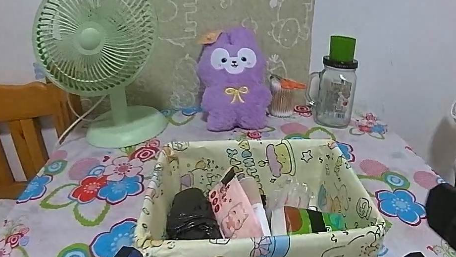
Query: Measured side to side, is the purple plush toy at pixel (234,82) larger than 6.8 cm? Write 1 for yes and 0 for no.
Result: 1
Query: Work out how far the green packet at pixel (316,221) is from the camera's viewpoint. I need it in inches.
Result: 11.0 in.
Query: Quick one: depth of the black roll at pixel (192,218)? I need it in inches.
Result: 10.6 in.
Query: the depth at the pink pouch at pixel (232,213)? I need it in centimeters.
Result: 27.5 cm.
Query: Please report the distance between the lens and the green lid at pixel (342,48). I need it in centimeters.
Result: 55.4 cm.
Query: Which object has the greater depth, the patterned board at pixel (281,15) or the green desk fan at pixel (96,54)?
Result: The patterned board.
